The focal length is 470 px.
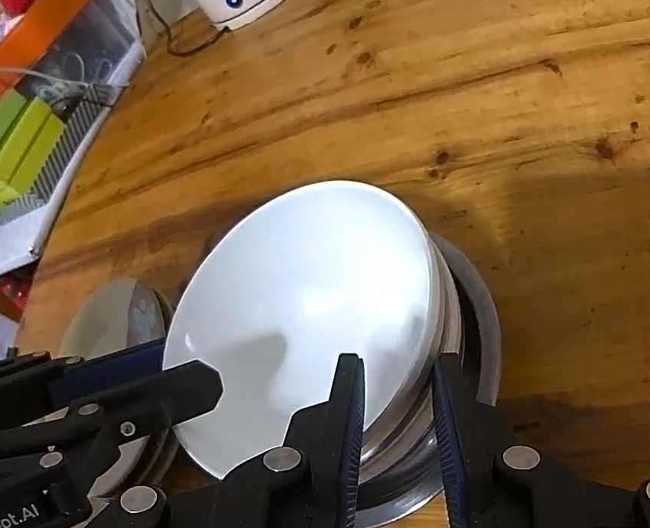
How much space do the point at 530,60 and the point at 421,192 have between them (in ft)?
0.375

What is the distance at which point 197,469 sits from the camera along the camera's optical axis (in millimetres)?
240

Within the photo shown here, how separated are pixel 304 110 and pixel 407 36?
9.9 cm

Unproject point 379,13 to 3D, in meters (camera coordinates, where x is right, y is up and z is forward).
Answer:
(0.042, 0.219, 0.366)

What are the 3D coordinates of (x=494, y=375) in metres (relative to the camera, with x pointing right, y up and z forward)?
(0.054, -0.037, 0.143)

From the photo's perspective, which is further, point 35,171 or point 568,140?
point 35,171

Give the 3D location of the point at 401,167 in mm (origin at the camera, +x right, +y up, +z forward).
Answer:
(43, 55, 263)

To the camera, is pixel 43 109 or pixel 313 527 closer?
pixel 313 527

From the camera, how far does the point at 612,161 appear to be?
0.628ft

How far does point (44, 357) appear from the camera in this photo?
0.578ft

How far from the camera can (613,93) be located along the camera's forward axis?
0.207 meters

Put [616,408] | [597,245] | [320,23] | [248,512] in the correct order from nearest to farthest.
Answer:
1. [248,512]
2. [616,408]
3. [597,245]
4. [320,23]

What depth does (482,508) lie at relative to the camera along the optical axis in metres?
0.068

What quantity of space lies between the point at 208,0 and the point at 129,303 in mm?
397

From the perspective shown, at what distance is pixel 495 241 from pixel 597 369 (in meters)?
0.078

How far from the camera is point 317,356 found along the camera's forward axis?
18.3cm

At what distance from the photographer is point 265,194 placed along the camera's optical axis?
12.52 inches

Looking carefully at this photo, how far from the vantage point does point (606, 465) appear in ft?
0.454

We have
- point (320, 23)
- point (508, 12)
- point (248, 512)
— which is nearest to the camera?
point (248, 512)

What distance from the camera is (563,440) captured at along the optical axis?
152 millimetres

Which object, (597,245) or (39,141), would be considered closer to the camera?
(597,245)

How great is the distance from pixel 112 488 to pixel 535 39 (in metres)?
0.376

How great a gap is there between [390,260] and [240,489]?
4.25 inches
